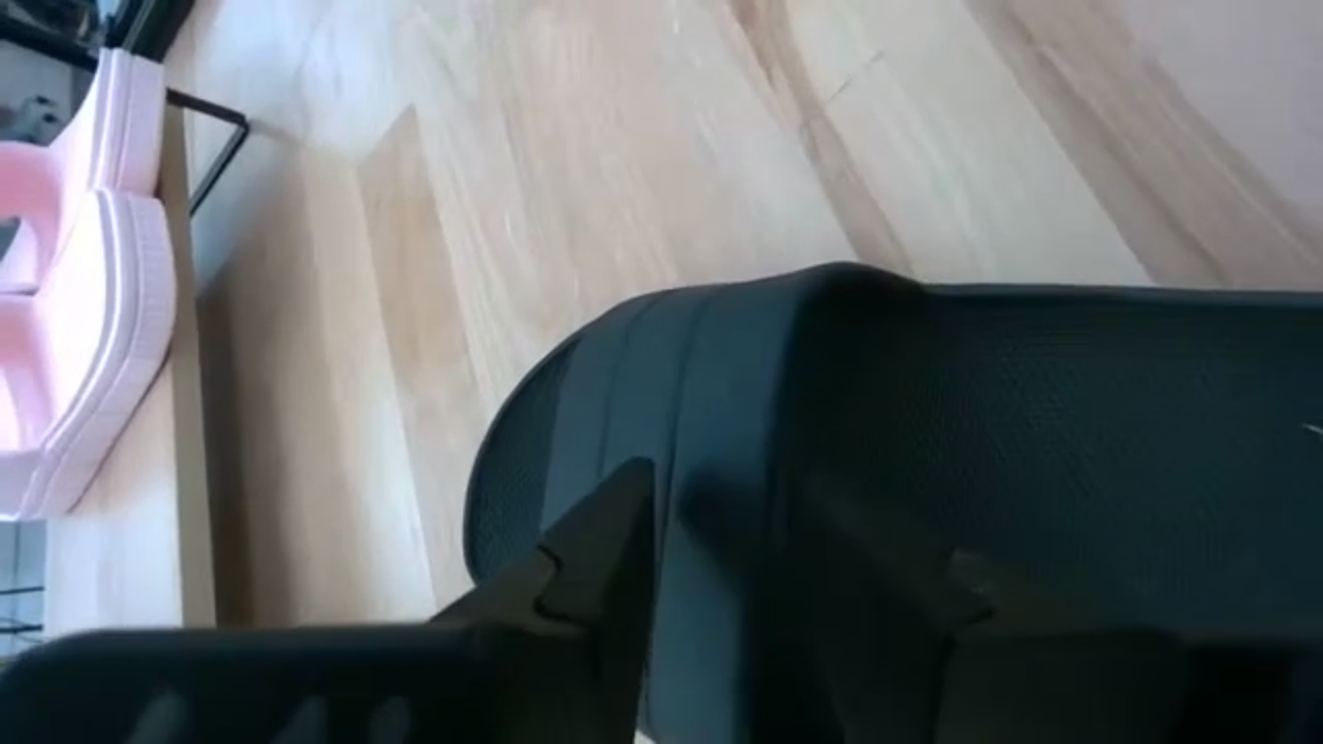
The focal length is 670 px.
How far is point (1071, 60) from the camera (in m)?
0.145
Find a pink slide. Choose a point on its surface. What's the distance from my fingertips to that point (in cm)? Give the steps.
Where the fingertips would meet: at (729, 495), depth ~ 11.0 cm
Pink slide: at (85, 331), depth ~ 30.4 cm
Forward = object depth - fingertip depth = 30.4 - 11.0 = 19.4 cm
Right of the fingertips ~ -27.7 cm
Down from the fingertips ~ -4.0 cm
Distance = sqrt(forward**2 + right**2 + down**2) = sqrt(19.4**2 + (-27.7)**2 + (-4.0)**2) = 34.1 cm
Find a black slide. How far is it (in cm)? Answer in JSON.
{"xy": [1086, 422], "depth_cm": 11.5}
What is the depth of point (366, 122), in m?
0.325
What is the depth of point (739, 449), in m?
0.108
